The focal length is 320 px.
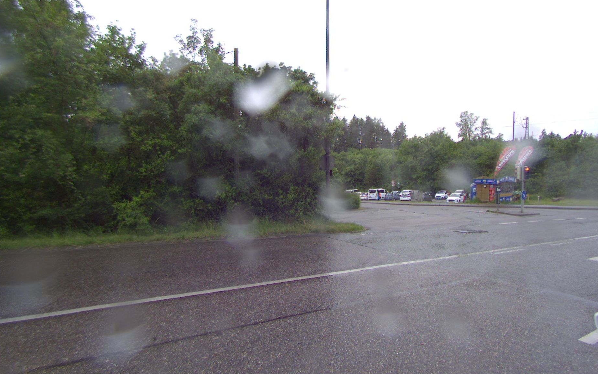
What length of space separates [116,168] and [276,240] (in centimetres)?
524

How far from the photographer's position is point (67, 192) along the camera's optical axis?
8788mm

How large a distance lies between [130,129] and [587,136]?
7386cm

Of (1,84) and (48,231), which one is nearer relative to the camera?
(48,231)

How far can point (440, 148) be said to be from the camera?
71.1m

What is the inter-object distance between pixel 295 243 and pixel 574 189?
187ft

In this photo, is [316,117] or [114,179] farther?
[316,117]

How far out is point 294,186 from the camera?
11.6 metres

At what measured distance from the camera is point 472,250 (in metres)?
7.64

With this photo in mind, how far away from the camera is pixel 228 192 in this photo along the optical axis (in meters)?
10.1

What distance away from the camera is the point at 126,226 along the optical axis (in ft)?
29.6

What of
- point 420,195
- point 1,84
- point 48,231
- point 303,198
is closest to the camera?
point 48,231

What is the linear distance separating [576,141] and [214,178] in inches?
2702

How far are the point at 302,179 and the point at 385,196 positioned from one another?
4214 centimetres

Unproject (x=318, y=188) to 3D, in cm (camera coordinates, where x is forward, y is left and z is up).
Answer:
(1309, -82, -7)

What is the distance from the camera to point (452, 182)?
59.5m

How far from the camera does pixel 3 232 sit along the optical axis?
792cm

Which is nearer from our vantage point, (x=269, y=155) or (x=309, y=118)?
(x=309, y=118)

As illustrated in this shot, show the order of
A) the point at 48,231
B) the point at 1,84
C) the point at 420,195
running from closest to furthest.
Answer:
the point at 48,231 < the point at 1,84 < the point at 420,195

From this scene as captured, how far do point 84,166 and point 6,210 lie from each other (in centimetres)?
229

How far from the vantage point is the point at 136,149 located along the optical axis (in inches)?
360

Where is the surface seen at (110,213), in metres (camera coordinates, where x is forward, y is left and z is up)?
(9.47, 5.58, -0.75)

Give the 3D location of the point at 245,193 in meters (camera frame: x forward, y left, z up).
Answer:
(10.81, 1.80, -0.20)
